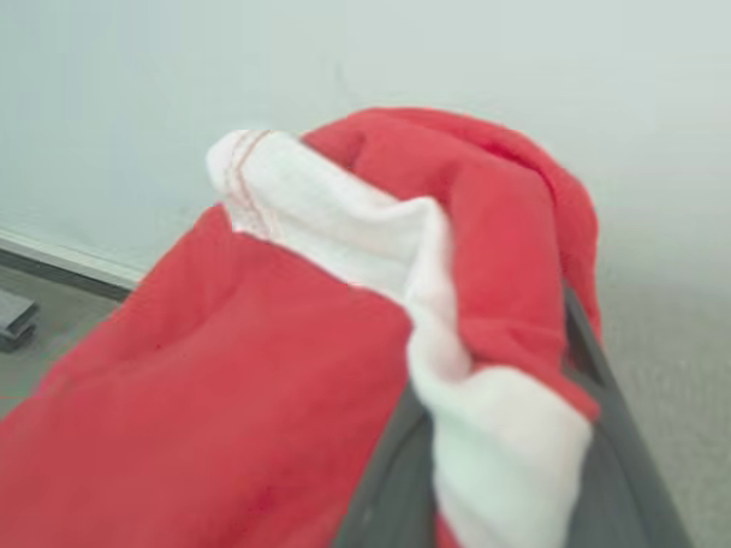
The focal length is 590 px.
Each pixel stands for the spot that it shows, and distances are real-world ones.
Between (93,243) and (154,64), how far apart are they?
257 millimetres

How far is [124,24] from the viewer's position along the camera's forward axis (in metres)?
0.470

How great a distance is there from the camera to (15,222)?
71.0 centimetres

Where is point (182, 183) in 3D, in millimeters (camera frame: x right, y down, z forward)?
(-154, -78, 550)

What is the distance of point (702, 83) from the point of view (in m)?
0.303

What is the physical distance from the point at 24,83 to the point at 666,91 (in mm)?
522

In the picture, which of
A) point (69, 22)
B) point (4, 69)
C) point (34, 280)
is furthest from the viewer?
point (34, 280)

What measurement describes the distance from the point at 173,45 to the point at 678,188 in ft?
1.222

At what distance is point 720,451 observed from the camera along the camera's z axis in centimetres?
22.8

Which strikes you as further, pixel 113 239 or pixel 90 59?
pixel 113 239

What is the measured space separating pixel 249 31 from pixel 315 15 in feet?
0.180

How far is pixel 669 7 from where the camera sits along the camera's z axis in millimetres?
291

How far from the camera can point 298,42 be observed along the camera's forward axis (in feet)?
1.355

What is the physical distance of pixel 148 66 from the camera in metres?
0.485

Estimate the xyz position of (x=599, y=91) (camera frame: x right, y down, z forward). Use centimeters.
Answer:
(14.1, -11.2, 33.5)

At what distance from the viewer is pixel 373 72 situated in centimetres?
40.1

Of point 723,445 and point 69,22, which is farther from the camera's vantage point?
point 69,22
